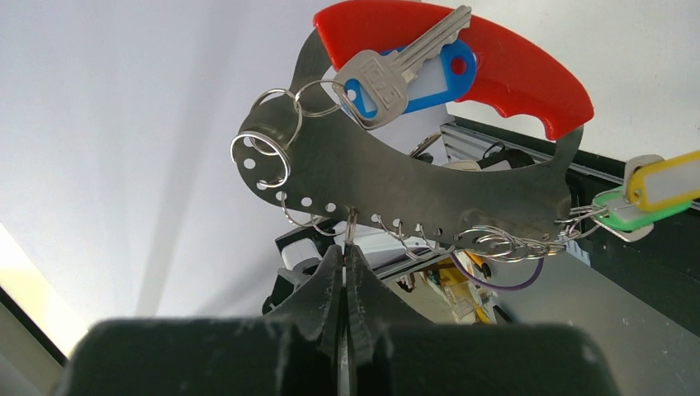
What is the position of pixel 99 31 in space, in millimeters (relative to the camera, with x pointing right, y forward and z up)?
(-426, 599, 288)

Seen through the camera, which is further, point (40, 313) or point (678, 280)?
point (40, 313)

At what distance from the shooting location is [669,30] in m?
0.260

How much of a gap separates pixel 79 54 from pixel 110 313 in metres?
0.534

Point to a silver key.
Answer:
(396,70)

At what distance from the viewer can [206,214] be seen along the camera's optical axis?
0.744 m

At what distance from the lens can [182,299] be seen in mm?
800

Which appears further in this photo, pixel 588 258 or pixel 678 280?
pixel 588 258

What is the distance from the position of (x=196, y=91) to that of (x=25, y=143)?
318mm

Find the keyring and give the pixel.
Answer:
(396, 194)

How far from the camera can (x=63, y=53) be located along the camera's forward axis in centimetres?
59.9

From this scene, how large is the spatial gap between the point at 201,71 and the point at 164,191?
0.248m

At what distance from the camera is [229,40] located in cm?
64.0

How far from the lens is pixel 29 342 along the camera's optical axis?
62.20 inches

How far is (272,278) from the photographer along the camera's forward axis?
823 mm

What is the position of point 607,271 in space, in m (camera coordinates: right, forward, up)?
(0.309, 0.424, -0.085)

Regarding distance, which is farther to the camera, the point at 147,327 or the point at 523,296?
the point at 523,296

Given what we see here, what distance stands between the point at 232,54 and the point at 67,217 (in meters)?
0.456

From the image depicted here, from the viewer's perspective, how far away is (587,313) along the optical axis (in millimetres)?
502
